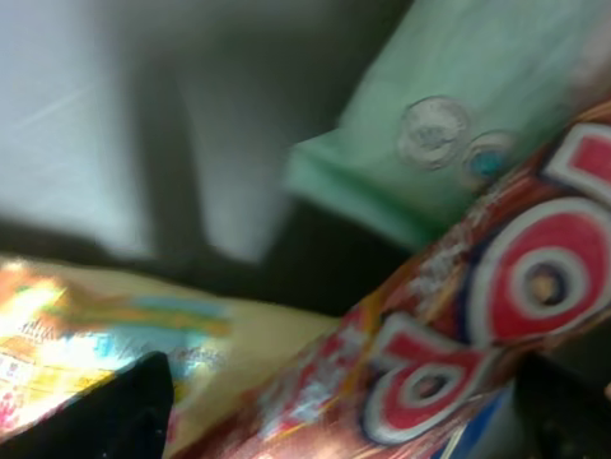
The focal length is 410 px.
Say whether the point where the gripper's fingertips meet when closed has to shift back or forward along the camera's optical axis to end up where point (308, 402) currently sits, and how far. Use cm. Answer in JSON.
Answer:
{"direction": "back", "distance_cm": 1.8}

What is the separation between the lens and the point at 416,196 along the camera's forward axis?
8.4cm

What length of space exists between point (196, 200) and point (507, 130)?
7.5 centimetres

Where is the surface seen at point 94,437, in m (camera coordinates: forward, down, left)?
(0.068, 0.033, 0.033)

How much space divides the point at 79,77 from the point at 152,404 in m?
0.075

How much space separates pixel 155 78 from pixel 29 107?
0.099 feet

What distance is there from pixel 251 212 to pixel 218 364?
38 mm

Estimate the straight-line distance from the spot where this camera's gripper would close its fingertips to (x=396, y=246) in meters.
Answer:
0.038

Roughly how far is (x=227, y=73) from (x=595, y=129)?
3.08 inches

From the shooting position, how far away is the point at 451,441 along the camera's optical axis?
3.76 inches

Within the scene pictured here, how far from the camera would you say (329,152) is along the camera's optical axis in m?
0.084

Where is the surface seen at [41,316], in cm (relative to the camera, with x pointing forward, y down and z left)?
(10.1, 2.0, 6.1)

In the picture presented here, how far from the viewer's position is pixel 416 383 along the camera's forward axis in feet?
0.262

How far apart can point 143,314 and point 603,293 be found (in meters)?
0.098

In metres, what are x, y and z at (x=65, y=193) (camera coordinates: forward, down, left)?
(0.109, -0.009, 0.060)

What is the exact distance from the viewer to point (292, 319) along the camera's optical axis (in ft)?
0.361

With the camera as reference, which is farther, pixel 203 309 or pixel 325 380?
pixel 203 309

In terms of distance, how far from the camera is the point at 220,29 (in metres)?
0.095

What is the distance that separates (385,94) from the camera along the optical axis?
0.079 meters

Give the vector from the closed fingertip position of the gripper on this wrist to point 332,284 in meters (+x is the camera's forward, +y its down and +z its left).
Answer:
(0.021, -0.018, -0.001)

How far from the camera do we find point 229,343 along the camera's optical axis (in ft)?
0.329

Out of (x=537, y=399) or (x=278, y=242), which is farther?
(x=278, y=242)

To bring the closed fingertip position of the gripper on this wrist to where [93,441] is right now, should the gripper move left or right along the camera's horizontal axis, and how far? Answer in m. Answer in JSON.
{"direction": "left", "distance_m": 0.041}

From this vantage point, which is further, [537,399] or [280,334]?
[280,334]

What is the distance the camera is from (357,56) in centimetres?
9.6
